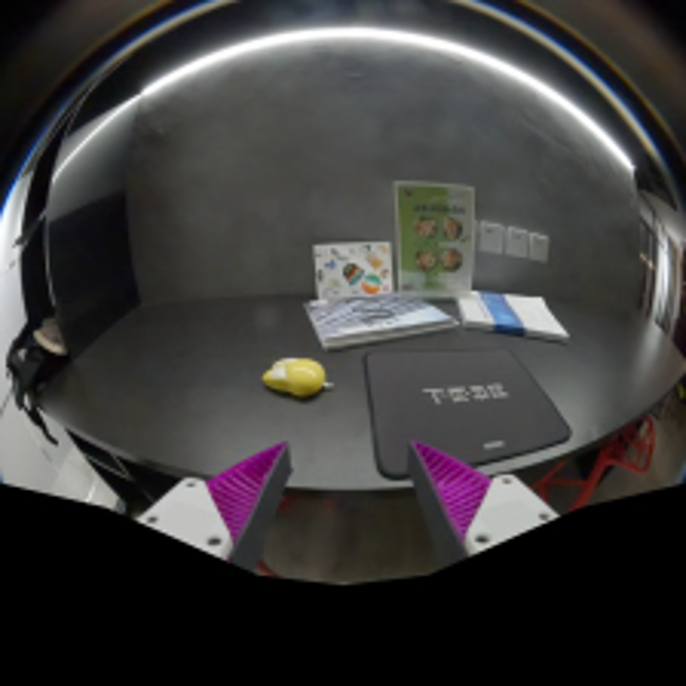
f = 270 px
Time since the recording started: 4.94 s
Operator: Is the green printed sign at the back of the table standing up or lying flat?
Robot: Standing upright.
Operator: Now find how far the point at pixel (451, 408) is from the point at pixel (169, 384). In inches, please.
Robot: 18 in
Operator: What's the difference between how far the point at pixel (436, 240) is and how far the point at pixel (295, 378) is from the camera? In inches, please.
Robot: 10 in
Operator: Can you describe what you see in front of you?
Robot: A dark table against a grey wall holds a yellow mouse-shaped object, a black mat with lettering, some printed papers and upright cards, with your two magenta-lined gripper fingers in front.
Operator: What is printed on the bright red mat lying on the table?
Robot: The mat is black, with pale lettering.
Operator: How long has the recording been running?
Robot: 4.94 seconds.
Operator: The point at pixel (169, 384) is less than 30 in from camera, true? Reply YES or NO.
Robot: YES
